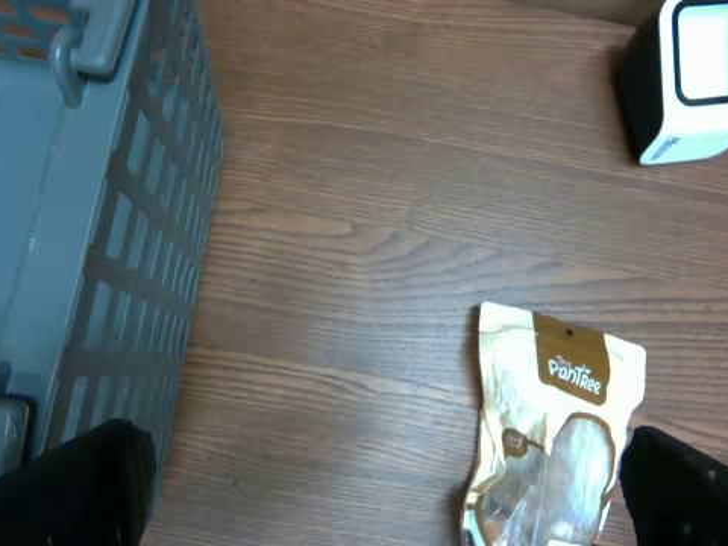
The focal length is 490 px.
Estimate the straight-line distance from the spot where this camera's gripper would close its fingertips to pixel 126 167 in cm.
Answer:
15.8

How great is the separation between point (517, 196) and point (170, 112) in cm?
29.8

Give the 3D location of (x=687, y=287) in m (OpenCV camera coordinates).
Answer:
(0.289, 0.013, 0.425)

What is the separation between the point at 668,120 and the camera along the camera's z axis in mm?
390

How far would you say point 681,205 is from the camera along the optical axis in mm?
440

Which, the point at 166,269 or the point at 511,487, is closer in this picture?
the point at 166,269

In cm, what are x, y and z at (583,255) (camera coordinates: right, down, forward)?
(19.3, -1.5, 42.5)

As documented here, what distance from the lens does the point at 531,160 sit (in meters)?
0.440

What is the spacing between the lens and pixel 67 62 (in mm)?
162

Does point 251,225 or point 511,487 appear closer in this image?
point 511,487

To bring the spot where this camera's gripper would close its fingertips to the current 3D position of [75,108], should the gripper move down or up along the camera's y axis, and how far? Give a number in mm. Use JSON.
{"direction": "up", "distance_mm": 89}

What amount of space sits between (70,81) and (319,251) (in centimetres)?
26.1

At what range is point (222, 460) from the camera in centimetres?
37.6

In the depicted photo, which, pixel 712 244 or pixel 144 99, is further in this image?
pixel 712 244

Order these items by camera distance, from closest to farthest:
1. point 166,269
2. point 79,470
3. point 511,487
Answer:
point 79,470 < point 166,269 < point 511,487

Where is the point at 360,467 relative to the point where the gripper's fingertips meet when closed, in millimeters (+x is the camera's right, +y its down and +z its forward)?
(-6, 117, 286)

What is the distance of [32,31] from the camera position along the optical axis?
36.8cm

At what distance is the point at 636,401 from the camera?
39.5cm

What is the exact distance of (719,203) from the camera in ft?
1.451

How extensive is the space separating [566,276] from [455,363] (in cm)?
12.5

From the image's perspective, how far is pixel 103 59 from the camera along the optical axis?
0.541 feet

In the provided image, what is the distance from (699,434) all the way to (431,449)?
0.231m

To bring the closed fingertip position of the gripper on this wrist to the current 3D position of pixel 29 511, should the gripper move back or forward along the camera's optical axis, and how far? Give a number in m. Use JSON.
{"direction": "back", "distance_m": 0.027}

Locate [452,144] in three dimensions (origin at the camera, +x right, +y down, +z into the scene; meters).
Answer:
(0.080, -0.115, 0.438)

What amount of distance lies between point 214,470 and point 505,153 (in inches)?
14.10

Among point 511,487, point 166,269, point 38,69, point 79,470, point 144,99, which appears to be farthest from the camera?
point 38,69

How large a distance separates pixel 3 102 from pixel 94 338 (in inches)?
13.10
